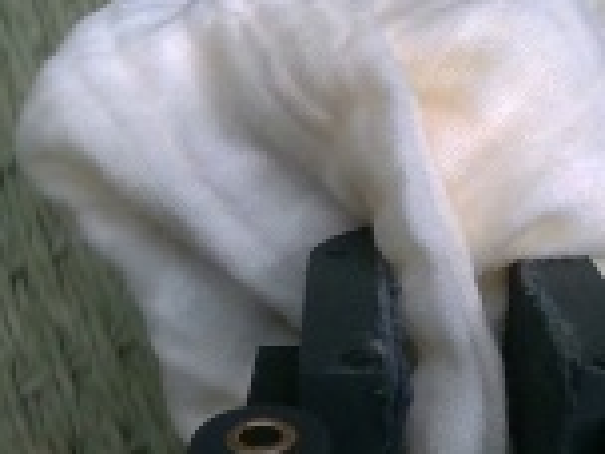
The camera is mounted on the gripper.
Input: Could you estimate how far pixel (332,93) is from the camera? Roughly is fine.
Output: roughly 99 mm
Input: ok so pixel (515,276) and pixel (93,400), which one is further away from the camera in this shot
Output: pixel (93,400)
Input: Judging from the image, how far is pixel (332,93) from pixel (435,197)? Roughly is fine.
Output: roughly 18 mm
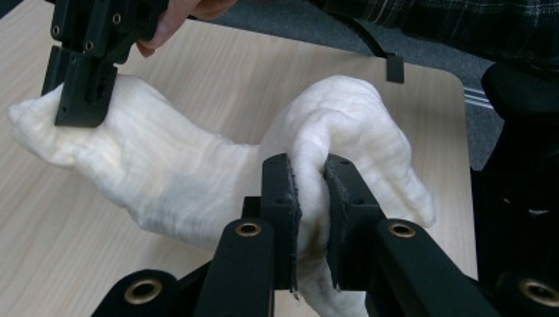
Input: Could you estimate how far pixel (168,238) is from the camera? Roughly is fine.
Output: roughly 264 mm
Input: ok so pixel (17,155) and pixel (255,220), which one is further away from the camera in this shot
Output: pixel (17,155)
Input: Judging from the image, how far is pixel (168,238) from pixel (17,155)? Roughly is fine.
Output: roughly 182 mm
